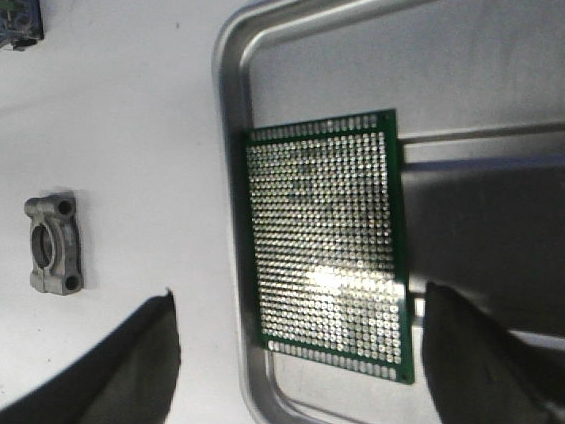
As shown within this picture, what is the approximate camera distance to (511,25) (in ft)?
0.374

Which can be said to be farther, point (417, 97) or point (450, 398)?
point (417, 97)

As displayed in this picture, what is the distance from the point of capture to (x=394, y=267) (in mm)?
142

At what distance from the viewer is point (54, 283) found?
266mm

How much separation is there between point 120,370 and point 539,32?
11.2 centimetres

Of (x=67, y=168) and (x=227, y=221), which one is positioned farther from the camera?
(x=67, y=168)

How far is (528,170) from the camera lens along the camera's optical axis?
0.380 feet

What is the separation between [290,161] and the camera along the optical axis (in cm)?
16.1

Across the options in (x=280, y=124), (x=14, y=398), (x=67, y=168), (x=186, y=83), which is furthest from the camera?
(x=14, y=398)

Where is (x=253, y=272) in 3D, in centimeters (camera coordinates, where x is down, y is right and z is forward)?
(2.2, -1.0, 17.8)

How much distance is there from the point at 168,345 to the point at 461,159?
84mm

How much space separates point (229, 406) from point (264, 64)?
0.443ft

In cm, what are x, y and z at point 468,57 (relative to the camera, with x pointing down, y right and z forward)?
(-3.8, 4.6, 12.1)

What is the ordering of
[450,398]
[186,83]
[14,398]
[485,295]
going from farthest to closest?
[14,398] > [186,83] > [485,295] > [450,398]

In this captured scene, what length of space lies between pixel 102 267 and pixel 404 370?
0.170 m

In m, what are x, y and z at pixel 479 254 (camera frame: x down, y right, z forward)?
(0.011, 0.050, 0.126)

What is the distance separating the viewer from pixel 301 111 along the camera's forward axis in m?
0.157

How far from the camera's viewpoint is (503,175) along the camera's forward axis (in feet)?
0.393

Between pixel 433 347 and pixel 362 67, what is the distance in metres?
0.079

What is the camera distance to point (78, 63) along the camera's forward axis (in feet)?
0.806

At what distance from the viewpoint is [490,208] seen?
4.83 inches

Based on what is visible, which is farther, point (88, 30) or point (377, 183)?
point (88, 30)

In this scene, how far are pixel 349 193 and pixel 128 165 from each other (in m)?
0.123
